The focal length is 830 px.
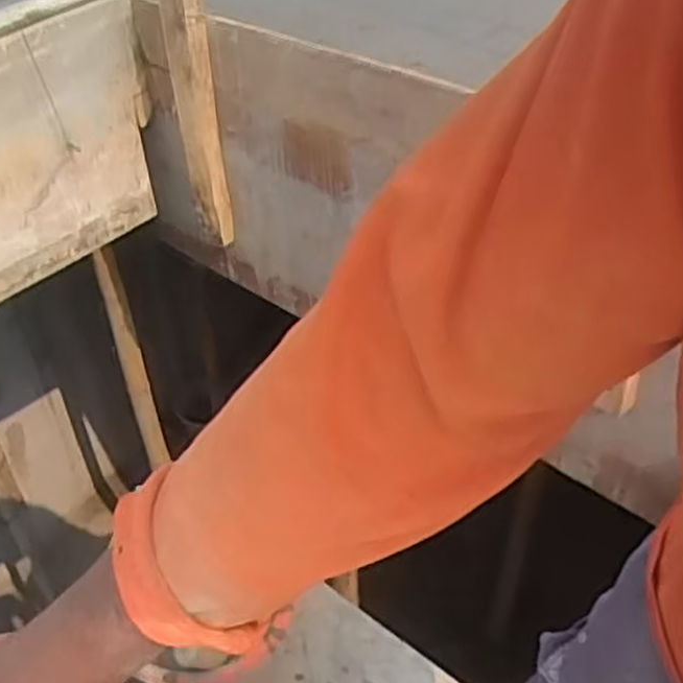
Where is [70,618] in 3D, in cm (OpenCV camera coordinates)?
(-12.1, 12.3, 36.7)

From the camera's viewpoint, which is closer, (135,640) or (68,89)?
(135,640)

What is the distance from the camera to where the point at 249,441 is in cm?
32.9

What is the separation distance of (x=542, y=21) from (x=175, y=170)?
25.81 inches

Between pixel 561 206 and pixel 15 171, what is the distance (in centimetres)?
115.0

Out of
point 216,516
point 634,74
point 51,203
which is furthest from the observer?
point 51,203

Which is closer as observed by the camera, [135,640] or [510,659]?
[135,640]

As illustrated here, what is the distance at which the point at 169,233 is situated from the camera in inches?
61.38

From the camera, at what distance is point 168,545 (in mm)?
350

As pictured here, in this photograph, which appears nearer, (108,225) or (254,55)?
(254,55)

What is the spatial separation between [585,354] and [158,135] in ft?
4.113

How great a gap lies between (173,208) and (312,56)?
52.8cm

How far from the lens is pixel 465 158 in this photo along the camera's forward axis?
273mm

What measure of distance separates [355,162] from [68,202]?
0.502 m

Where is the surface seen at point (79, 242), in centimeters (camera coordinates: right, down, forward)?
(-44.1, -16.7, 137.5)

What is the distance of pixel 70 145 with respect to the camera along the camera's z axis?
127.8 cm

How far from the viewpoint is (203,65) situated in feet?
3.944

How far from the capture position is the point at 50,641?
36.4cm

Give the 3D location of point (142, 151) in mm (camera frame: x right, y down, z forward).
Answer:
(-335, -319, 1372)

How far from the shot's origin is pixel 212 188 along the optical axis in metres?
1.351

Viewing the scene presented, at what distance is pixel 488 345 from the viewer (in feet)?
0.891

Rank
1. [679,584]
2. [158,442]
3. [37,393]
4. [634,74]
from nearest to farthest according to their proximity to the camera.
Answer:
[634,74] < [679,584] < [158,442] < [37,393]

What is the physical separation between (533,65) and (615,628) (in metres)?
0.477
